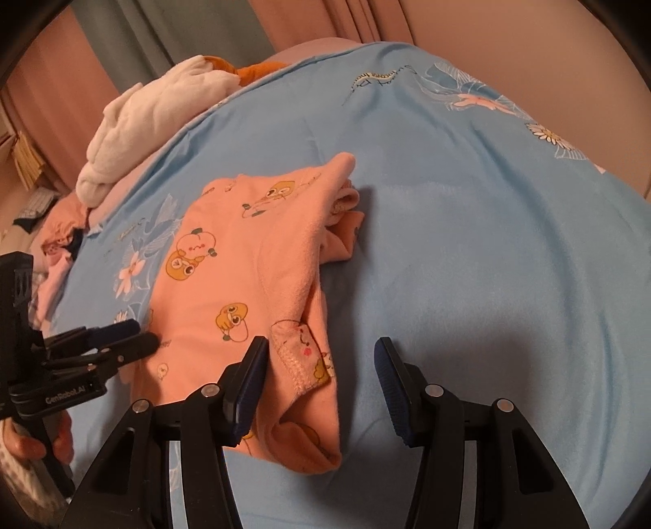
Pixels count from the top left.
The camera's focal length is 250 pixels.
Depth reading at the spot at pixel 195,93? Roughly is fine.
The picture puts the spot at pixel 195,93 at a depth of 40 cm.
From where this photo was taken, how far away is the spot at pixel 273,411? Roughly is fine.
The z-distance from the camera to the spot at pixel 273,411 is 9 cm.
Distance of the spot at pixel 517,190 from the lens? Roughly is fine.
The camera's distance to the spot at pixel 517,190 comes out to 14 cm.
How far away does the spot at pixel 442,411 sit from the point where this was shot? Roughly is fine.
The distance from the camera to the spot at pixel 442,411 is 6 cm.
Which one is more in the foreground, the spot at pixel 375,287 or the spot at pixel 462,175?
Looking at the spot at pixel 375,287 and the spot at pixel 462,175, the camera sits closer to the spot at pixel 375,287.
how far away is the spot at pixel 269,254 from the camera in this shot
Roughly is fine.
The range from the camera to the spot at pixel 269,254 is 12 cm.
